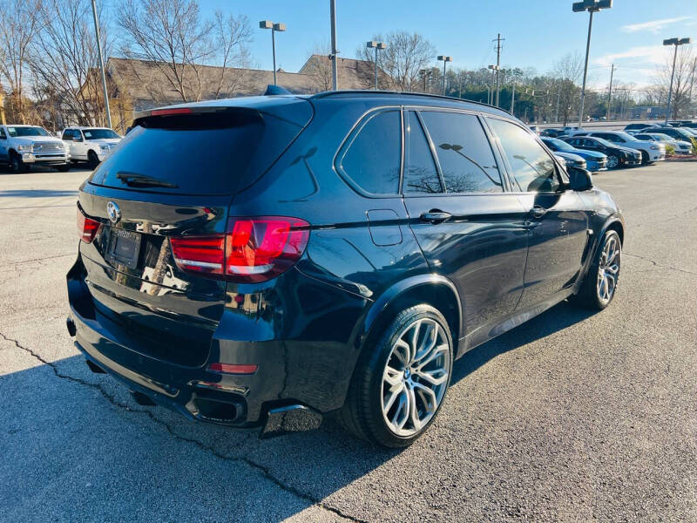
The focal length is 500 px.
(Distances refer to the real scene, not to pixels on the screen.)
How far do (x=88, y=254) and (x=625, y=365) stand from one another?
3734mm

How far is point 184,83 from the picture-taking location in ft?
125

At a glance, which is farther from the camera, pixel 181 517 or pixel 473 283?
pixel 473 283

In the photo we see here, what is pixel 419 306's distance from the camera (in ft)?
8.87

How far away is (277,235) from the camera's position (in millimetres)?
2119

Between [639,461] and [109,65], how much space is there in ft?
138

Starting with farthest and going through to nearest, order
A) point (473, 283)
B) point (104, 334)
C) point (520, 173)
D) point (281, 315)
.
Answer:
point (520, 173) > point (473, 283) > point (104, 334) > point (281, 315)

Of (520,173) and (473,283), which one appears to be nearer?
(473,283)

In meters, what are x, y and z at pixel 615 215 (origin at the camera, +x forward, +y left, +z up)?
(4.78, -2.56, 0.44)

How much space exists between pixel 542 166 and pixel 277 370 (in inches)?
110

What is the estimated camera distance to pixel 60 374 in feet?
11.6

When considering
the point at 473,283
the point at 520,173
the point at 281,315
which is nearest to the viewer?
the point at 281,315

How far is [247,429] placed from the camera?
2178 millimetres

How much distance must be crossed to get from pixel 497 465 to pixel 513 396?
780mm

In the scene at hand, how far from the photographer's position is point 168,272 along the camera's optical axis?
2246 mm

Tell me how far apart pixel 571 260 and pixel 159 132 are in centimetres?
331

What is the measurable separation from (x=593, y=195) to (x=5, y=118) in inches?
1707

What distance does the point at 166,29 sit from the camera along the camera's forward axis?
34.8m

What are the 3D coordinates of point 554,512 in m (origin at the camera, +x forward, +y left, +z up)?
(2.29, -0.95, -1.15)

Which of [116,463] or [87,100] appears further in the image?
[87,100]

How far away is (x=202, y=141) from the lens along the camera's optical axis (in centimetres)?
244

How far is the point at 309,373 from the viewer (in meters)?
2.27

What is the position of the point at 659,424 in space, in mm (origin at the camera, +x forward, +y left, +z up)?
(2965, -1845, -970)
